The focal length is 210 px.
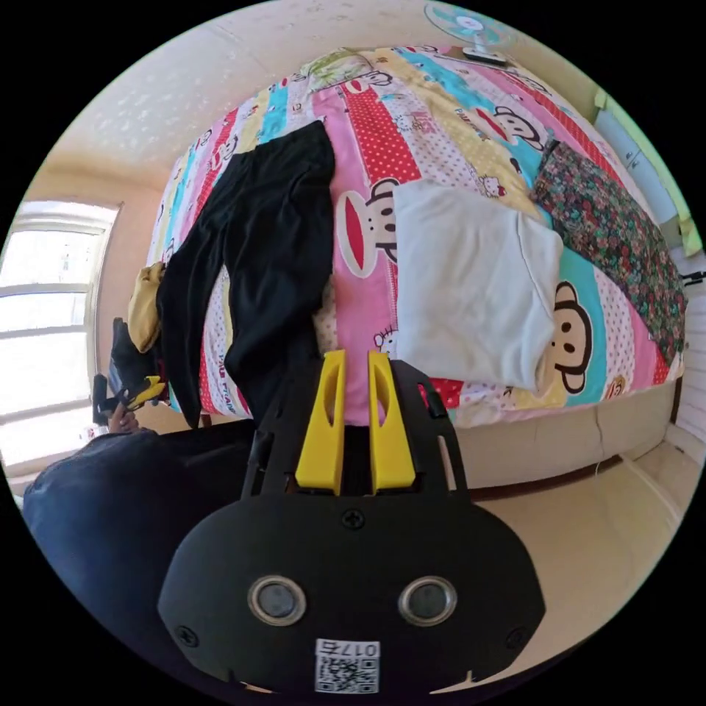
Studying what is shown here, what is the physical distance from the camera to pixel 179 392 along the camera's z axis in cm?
48.7
